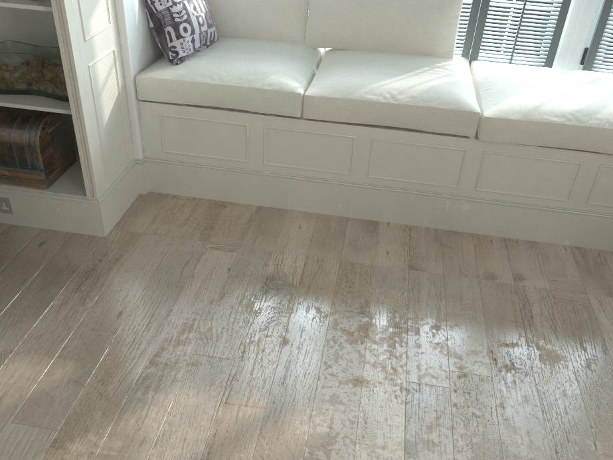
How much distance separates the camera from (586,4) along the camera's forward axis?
9.72 ft

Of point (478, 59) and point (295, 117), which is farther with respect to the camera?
point (478, 59)

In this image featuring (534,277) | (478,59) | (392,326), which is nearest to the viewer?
(392,326)

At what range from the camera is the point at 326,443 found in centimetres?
184

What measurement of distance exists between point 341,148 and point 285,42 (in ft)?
2.43

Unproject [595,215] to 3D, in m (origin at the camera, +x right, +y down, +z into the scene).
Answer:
(1.33, -0.07, 2.71)

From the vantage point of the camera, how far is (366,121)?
8.63ft

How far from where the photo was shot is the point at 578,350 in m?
2.23

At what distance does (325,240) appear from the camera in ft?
9.02

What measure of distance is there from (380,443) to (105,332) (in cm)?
107

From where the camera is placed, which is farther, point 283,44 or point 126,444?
point 283,44

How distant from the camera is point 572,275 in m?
2.62

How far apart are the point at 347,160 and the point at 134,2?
1.18m

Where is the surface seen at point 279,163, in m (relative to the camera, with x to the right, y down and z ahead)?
(-0.13, -0.32, 2.83)

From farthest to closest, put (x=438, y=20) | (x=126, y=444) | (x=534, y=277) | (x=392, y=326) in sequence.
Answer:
(x=438, y=20), (x=534, y=277), (x=392, y=326), (x=126, y=444)

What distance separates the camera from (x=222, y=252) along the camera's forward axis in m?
2.63

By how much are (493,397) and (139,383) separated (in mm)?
1206

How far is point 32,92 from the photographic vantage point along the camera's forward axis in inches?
99.0

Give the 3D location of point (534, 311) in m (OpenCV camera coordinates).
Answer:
(0.93, 0.33, 2.40)

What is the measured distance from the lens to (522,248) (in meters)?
2.78

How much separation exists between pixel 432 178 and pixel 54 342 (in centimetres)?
174

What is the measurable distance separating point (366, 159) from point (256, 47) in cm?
84

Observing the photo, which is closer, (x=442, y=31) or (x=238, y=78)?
(x=238, y=78)
